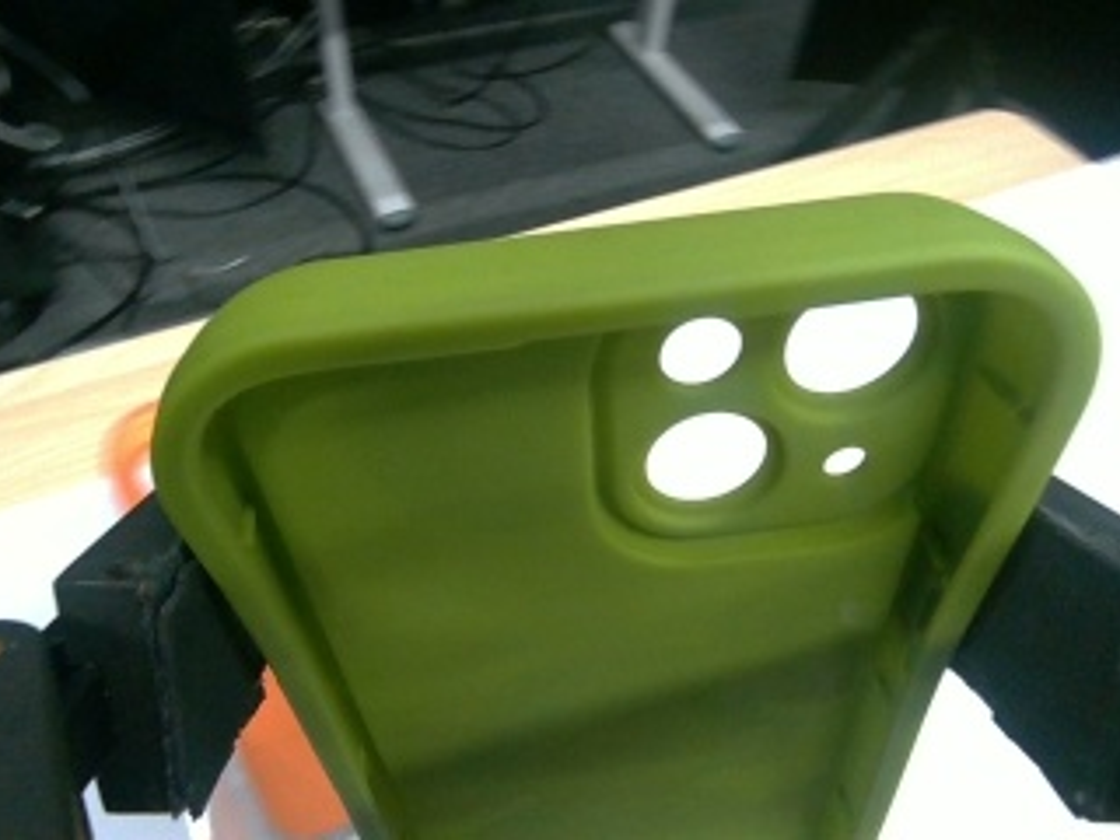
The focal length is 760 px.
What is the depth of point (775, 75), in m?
1.773
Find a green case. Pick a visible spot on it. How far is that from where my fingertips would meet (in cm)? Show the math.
Where the fingertips would meet: pixel (596, 470), depth ≈ 11.4 cm
Green case: pixel (586, 656), depth ≈ 8.8 cm
Forward = object depth - fingertip depth = 8.8 - 11.4 = -2.6 cm
Right of the fingertips ≈ -0.3 cm
Down from the fingertips ≈ 2.0 cm
Straight-line distance = √(forward² + right² + down²) = √((-2.6)² + (-0.3)² + 2.0²) = 3.3 cm
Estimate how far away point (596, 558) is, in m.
0.079
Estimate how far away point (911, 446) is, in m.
0.076
